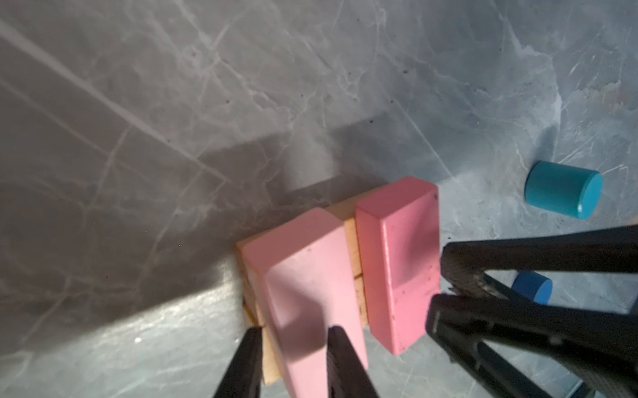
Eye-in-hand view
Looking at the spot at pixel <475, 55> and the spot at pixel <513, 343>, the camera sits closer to the spot at pixel <513, 343>.
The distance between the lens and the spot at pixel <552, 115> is 8.5 inches.
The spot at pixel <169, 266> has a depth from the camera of 3.9 inches.
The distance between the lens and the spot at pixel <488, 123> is 6.9 inches.
